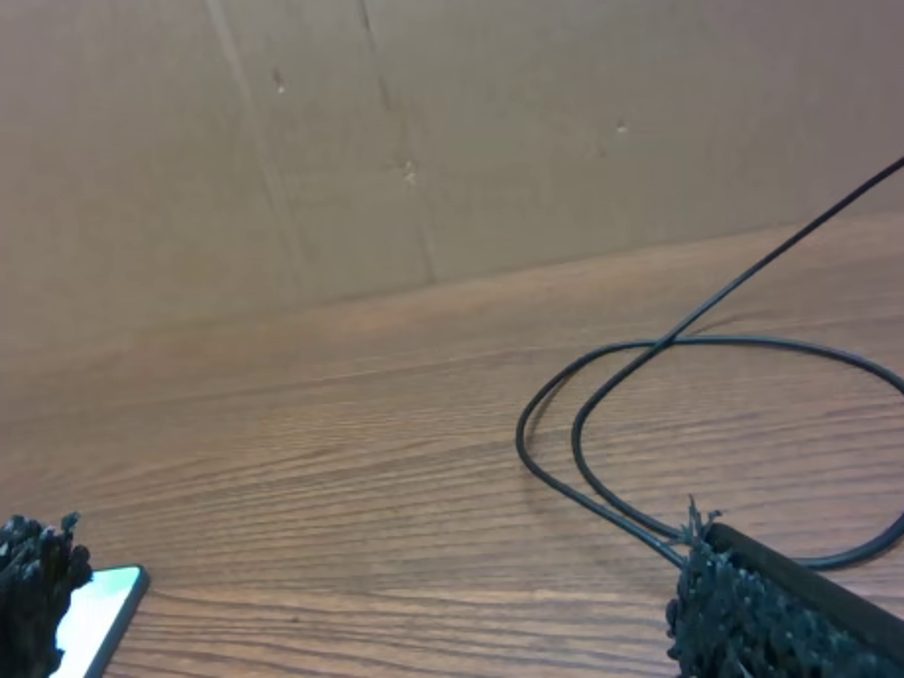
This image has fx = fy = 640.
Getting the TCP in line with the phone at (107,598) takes 15.9 cm to the left and 22.6 cm down.
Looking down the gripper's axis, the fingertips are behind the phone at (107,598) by 19.3 cm.
